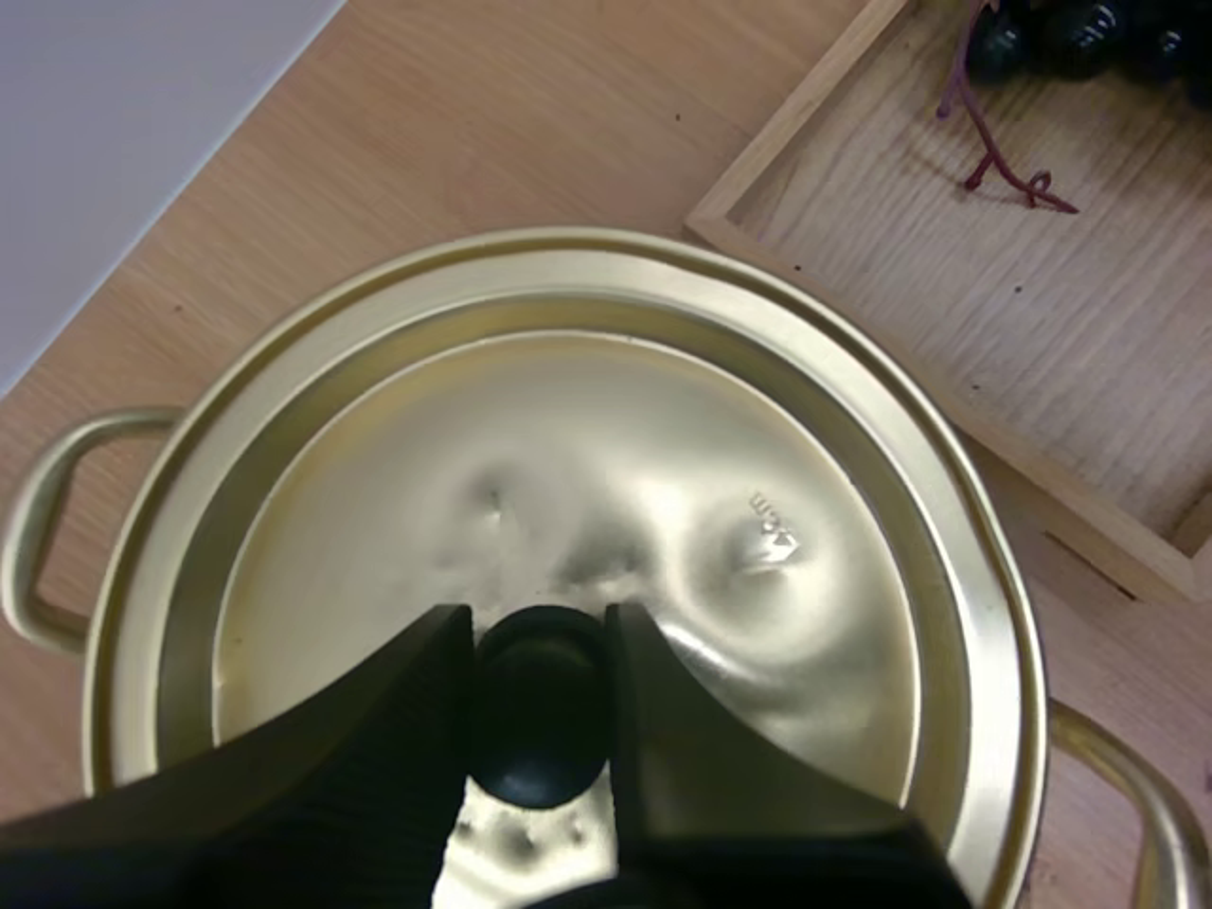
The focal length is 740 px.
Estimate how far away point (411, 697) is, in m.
0.10
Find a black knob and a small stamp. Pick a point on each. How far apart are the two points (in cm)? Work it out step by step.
Black knob: pixel (544, 703), depth: about 11.5 cm
Small stamp: pixel (775, 546), depth: about 13.8 cm
Offset in the image plane: about 4.6 cm
Depth offset = 13.8 - 11.5 = 2.3 cm
Total distance = sqrt(offset in the image plane^2 + depth offset^2) = sqrt(4.6^2 + 2.3^2) = 5.1 cm
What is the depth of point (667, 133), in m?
0.23
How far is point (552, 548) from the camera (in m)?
0.14
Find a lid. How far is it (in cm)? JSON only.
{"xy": [625, 476], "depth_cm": 14.1}
